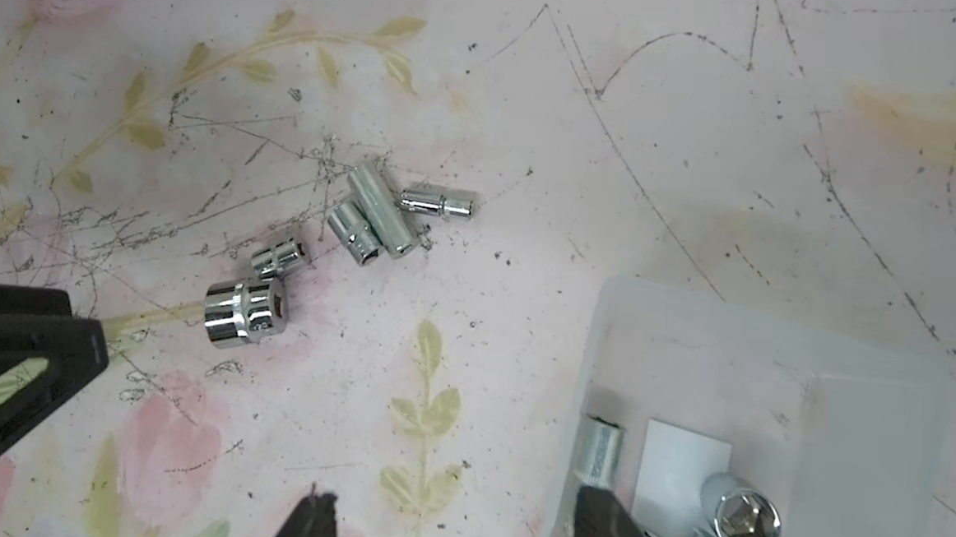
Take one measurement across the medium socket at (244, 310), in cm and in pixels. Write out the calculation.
Actual span: about 2.9 cm
Edge pixels: (241, 281), (249, 342)
Span in the image = sqrt((249 - 241)^2 + (342 - 281)^2) = 62 px
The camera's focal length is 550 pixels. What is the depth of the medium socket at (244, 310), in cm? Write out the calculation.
Distance = focal length * actual span / span in the image = 550 * 2.9 / 62 = 25.7 cm
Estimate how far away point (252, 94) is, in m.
0.326
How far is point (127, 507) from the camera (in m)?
0.298
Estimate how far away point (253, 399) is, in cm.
29.4
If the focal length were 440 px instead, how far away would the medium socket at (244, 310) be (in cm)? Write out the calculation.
Distance = focal length * actual span / span in the image = 440 * 2.9 / 62 = 20.6 cm
